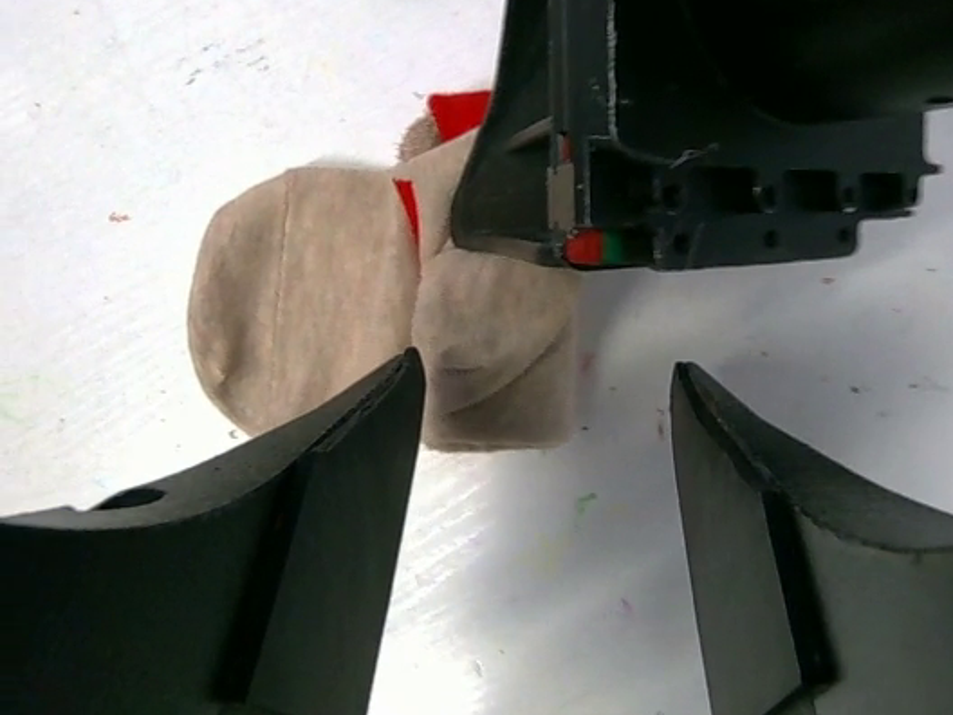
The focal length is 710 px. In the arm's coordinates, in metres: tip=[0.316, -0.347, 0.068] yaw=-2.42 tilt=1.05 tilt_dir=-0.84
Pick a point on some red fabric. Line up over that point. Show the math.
Red fabric: pixel (459, 114)
Where the gripper would land: (554, 382)
Error right in the image ≈ -0.028 m
Error up in the image ≈ 0.077 m
Image right, in the arm's axes = (cos(yaw), sin(yaw)) = (cos(-2.42), sin(-2.42)) = (-0.751, -0.661)
Image up, in the arm's axes = (-sin(yaw), cos(yaw)) = (0.661, -0.751)
Move = error right × image right + error up × image up = -0.028 × (-0.751, -0.661) + 0.077 × (0.661, -0.751) = (0.072, -0.039) m
New position = tip + move = (0.316, -0.347) + (0.072, -0.039) = (0.388, -0.386) m
Length of the move = √(0.072² + (-0.039)²) = 0.082 m
Lined up already (within 0.02 m)? 0.082 ≥ 0.02, so no
